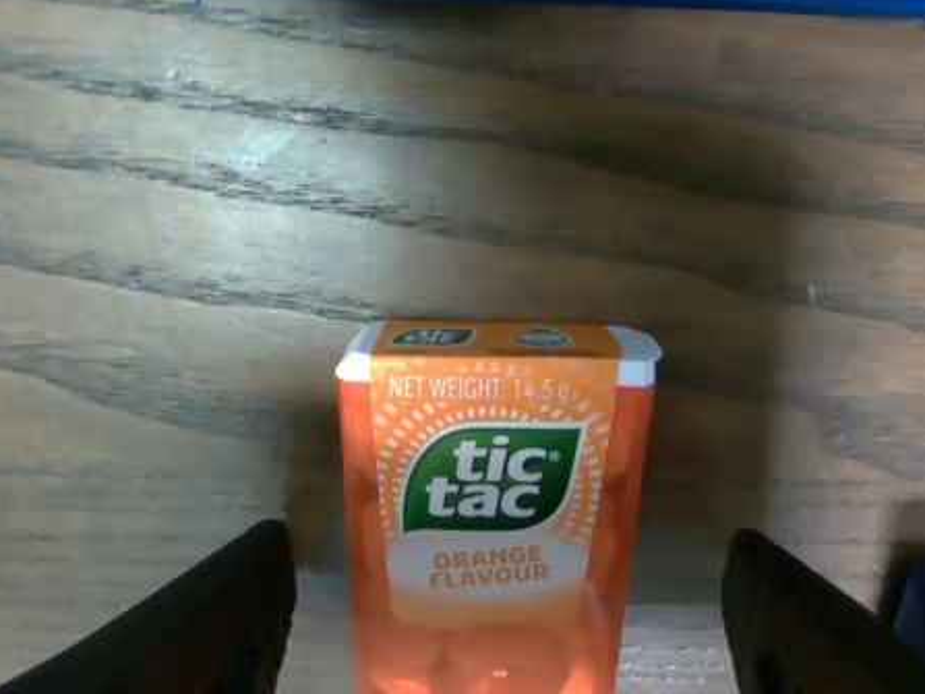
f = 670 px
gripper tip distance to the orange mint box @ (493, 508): 0.9 inches
